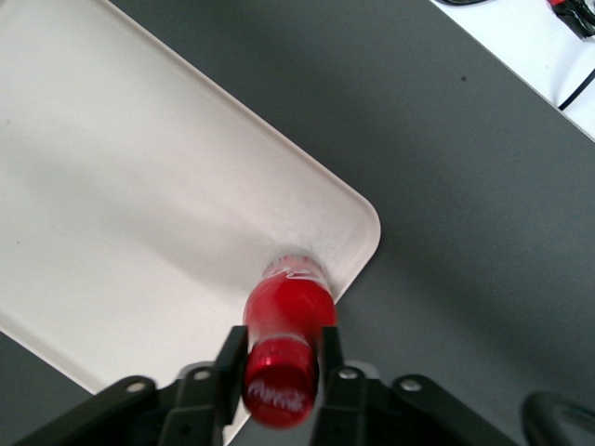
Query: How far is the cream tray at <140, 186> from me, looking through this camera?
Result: 11.9 inches
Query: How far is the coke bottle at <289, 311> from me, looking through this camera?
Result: 6.3 inches
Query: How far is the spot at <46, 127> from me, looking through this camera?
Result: 11.7 inches
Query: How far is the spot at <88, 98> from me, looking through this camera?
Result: 11.7 inches
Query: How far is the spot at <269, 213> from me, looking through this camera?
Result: 12.2 inches
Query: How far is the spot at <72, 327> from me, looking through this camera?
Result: 11.9 inches
